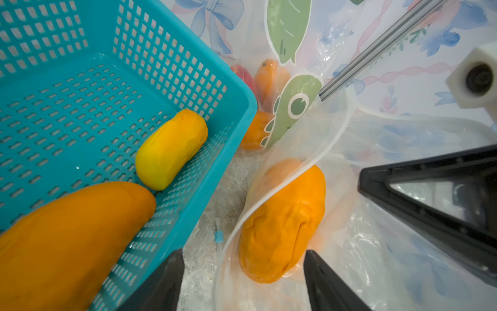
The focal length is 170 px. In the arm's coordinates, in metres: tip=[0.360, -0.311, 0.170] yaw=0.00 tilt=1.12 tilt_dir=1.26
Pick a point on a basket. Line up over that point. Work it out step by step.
Basket: at (104, 66)
Going straight down, the gripper lands at: (176, 266)
Gap right in the picture ≈ -0.153 m
Gap up in the picture ≈ 0.237 m
Picture right, in the arm's axes = (cos(yaw), sin(yaw)) = (cos(0.00), sin(0.00)) = (1.000, 0.000)
Picture up, in the arm's axes = (-sin(yaw), cos(yaw)) = (0.000, 1.000)
Move = gap right × picture right + gap up × picture up = -0.153 × (1.000, 0.000) + 0.237 × (0.000, 1.000) = (-0.153, 0.237) m
Goal = tip + move = (0.360, -0.311) + (-0.153, 0.237) = (0.207, -0.074) m
Length of the move = √((-0.153)² + 0.237²) = 0.282 m
Lined up before the move (within 0.02 m)? 0.282 ≥ 0.02, so no
